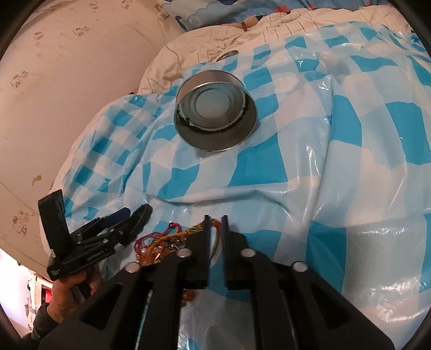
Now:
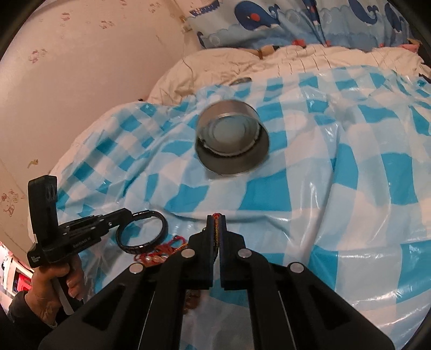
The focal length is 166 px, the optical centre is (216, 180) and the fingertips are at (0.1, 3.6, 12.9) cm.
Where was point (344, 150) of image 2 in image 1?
[341, 102]
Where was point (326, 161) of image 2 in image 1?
[322, 119]
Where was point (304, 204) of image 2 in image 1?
[302, 172]
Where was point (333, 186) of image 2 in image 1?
[331, 145]
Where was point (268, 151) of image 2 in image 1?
[258, 118]
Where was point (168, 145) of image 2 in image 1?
[158, 131]
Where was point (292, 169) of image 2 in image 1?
[284, 133]
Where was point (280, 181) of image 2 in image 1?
[272, 147]
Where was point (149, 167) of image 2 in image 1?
[143, 157]
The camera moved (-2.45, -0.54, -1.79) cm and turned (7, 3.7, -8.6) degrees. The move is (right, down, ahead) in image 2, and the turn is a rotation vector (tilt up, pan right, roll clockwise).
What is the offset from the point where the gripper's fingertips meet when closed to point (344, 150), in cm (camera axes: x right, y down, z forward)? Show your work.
Same point in image 1: (341, 102)
Lens distortion: noticeable, but triangulation still works here
With the camera's turn undone = (341, 102) rotated by (-7, -3.7, 8.6) degrees = (328, 145)
Shift in x = 328 - 344 = -16 px
Pixels from centre = 328 - 216 = 112 px
Depth = (focal length * move right - pixels from centre * move ahead) / shift = (166 * (-2.45) - 112 * (-1.79)) / (-16) = (-406.7 - (-200.48)) / (-16) = -206.22 / (-16) = 12.9 cm
Right of the camera: about 13.0 cm
Down from the camera: about -3.1 cm
From the fingertips = (right, down, depth) - fingertips = (13.0, -3.1, 12.9) - (0.1, 3.6, 12.9) = (12.9, -6.7, 0.0) cm
Would the fingertips close on that exact spot? no
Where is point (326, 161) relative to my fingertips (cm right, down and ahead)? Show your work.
Same point in image 1: (322, 119)
Lens distortion: noticeable, but triangulation still works here
With the camera's turn undone = (322, 119) rotated by (-7, -3.7, 8.6) degrees = (310, 157)
Shift in x = 310 - 326 = -16 px
Pixels from centre = 310 - 216 = 94 px
Depth = (focal length * move right - pixels from centre * move ahead) / shift = (166 * (-2.45) - 94 * (-1.79)) / (-16) = (-406.7 - (-168.26)) / (-16) = -238.44 / (-16) = 14.9 cm
Right of the camera: about 11.8 cm
Down from the camera: about -2.1 cm
From the fingertips = (right, down, depth) - fingertips = (11.8, -2.1, 14.9) - (0.1, 3.6, 12.9) = (11.7, -5.7, 2.0) cm
Would the fingertips close on that exact spot? no
